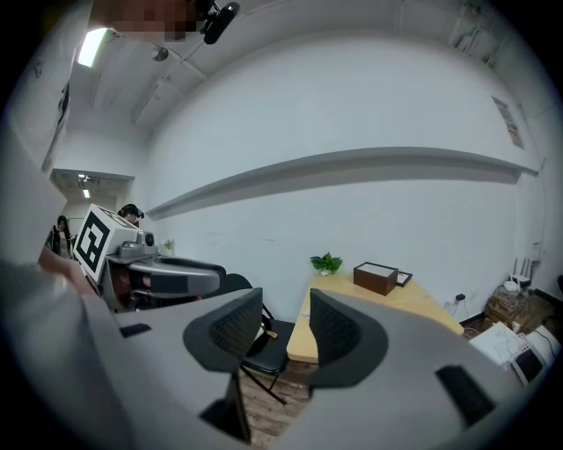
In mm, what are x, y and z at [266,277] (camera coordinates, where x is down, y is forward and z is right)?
(440, 1062, -149)

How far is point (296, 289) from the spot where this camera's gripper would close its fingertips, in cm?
99.0

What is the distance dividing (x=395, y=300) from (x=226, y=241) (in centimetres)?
129.6

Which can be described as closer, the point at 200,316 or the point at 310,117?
the point at 200,316

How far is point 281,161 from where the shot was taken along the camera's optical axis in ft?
2.605

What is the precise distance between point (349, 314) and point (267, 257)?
3.350ft

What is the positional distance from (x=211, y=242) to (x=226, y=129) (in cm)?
107.7

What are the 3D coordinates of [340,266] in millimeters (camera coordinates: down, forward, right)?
(292, 861, 389)

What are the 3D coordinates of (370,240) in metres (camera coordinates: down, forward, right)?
(0.103, 0.788, 0.567)

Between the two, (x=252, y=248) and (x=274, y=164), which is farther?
(x=252, y=248)

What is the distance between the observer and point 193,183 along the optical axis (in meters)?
1.099

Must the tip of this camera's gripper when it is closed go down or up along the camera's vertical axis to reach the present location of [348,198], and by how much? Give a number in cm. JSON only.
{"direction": "up", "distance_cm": 23.0}

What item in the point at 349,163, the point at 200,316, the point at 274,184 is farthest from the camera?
the point at 274,184

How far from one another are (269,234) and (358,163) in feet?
2.692

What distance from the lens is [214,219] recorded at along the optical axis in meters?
1.228

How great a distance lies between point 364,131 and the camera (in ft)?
2.029

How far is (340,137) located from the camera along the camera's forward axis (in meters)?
0.667

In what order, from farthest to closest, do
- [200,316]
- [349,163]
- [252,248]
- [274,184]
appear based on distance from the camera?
[252,248]
[274,184]
[349,163]
[200,316]

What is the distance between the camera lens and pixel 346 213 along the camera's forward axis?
83.5 cm

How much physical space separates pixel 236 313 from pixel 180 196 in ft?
5.416

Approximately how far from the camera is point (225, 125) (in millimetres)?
950

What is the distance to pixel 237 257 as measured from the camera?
115.4 centimetres

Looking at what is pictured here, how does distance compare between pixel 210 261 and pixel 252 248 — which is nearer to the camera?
pixel 252 248

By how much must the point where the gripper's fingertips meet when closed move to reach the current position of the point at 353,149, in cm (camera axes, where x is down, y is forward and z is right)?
(-48.3, 54.7, 39.8)

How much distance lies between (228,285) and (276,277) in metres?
0.385

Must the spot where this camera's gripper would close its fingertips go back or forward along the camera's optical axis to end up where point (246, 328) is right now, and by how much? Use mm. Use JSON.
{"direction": "back", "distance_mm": 28}

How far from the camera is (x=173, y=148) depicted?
1265 mm
